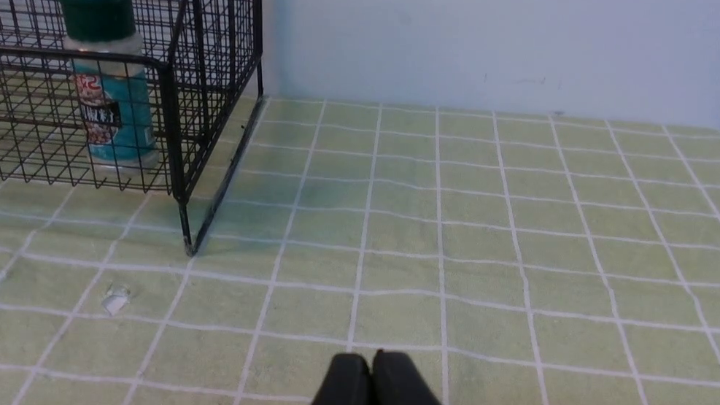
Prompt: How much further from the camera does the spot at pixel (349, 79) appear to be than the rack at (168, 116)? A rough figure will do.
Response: The spot at pixel (349, 79) is 0.24 metres farther back.

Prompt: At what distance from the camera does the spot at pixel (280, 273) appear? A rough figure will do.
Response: It's about 0.39 metres away.

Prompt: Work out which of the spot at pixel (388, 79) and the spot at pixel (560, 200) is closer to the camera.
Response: the spot at pixel (560, 200)

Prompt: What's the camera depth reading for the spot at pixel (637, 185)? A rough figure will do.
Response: I'd say 0.51 metres.

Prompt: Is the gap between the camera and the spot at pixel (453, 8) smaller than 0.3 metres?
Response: No

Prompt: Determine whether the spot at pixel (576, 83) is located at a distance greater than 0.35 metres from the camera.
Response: Yes

